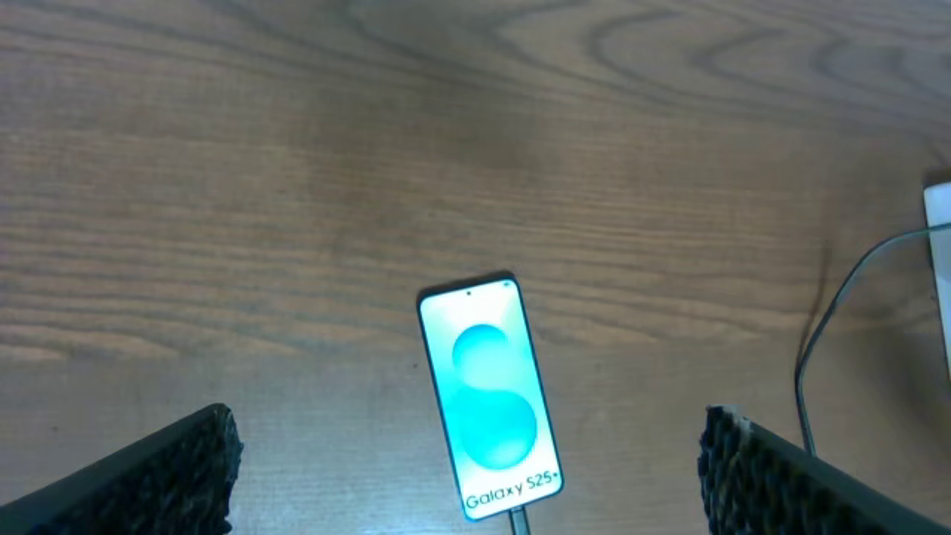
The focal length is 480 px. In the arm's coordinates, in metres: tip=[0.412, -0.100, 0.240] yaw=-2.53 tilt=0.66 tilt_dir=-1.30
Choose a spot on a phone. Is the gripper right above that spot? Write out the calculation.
Phone: pixel (473, 320)
Spot straight below the gripper: (386, 371)
Gap right in the image ≈ 0.058 m
Gap up in the image ≈ 0.036 m
Image right, in the arm's axes = (cos(yaw), sin(yaw)) = (cos(-2.53), sin(-2.53)) = (-0.819, -0.574)
Image up, in the arm's axes = (-sin(yaw), cos(yaw)) = (0.574, -0.819)
Move = gap right × image right + gap up × image up = 0.058 × (-0.819, -0.574) + 0.036 × (0.574, -0.819) = (-0.027, -0.063) m
Goal = tip + move = (0.412, -0.100) + (-0.027, -0.063) = (0.385, -0.163) m
Length of the move = √((-0.027)² + (-0.063)²) = 0.069 m
Lined up (within 0.02 m)? 0.069 ≥ 0.02, so no
